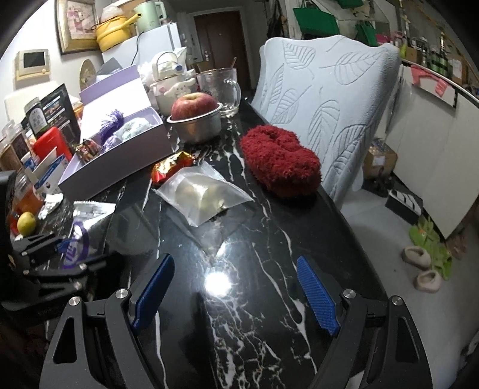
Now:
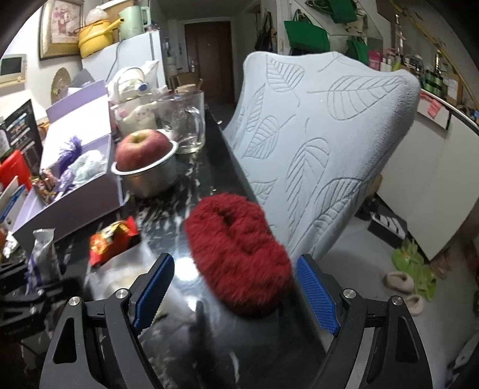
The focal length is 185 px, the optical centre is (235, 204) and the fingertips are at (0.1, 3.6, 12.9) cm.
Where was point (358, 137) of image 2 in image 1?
[359, 94]
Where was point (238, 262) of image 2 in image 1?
[284, 153]
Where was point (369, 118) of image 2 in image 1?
[366, 79]
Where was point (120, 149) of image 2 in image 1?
[177, 105]
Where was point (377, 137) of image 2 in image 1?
[372, 91]
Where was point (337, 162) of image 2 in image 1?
[346, 115]
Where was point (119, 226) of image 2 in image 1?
[182, 153]
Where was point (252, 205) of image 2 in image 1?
[287, 131]
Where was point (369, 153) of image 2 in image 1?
[368, 104]
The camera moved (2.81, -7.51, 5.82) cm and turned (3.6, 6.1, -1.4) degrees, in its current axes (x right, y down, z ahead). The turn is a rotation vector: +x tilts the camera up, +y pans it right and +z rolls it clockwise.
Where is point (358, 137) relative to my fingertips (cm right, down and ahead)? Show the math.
Match in image 1: (359, 94)
Lens distortion: too large to triangulate
Depth: about 17.8 cm
Right of the camera: about 14.9 cm
Down from the camera: about -8.2 cm
Offset = (right, down, depth) - fingertips = (14.9, -8.2, 17.8) - (0.1, 3.6, 12.9) = (14.8, -11.8, 4.9) cm
Between the fingers? no
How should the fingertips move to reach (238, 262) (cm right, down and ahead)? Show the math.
Match in image 1: (284, 153)
Lens distortion: small
Without the rotation = (284, 153) rotated by (-3.6, -6.1, 1.4) degrees = (264, 167)
Parallax in y = 167 - 262 = -95 px
Pixels from centre = 167 - 204 = -37 px
Depth = (focal length * move down - pixels from centre * move ahead) / parallax = (185 * (-7.51) - (-37) * 5.82) / (-95) = (-1389.35 - (-215.34)) / (-95) = -1174.01 / (-95) = 12.4 cm
Right of the camera = (x - centre x) * depth / focal length = (238 - 235) * 12.4 / 185 = 0.2 cm
Down from the camera = (y - centre y) * depth / focal length = (262 - 204) * 12.4 / 185 = 3.9 cm
Offset = (right, down, depth) - fingertips = (0.2, 3.9, 12.4) - (0.1, 3.6, 12.9) = (0.1, 0.3, -0.5) cm
Between the fingers? yes
